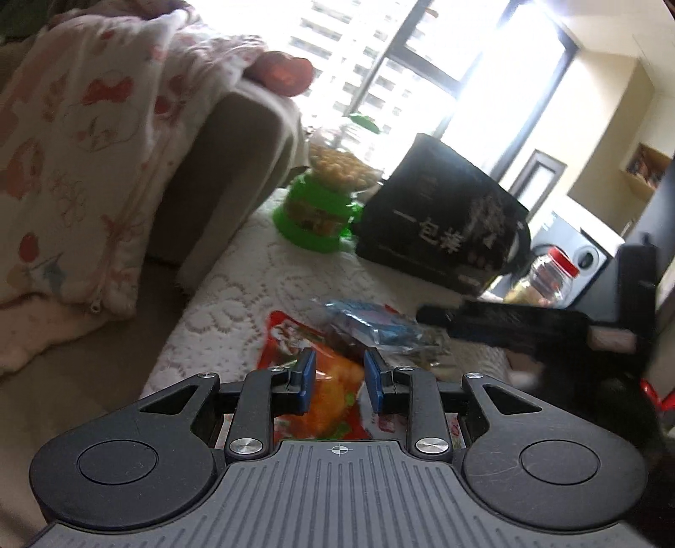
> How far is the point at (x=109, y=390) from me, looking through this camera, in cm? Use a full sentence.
The point at (x=109, y=390) lies at roughly 19 cm from the camera.
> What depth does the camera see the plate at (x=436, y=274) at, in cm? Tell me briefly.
I can't tell, because I don't see any plate.
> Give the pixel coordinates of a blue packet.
(x=371, y=327)
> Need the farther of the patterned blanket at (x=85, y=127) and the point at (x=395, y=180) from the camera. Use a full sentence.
Between the patterned blanket at (x=85, y=127) and the point at (x=395, y=180), the object deeper in the scene is the point at (x=395, y=180).
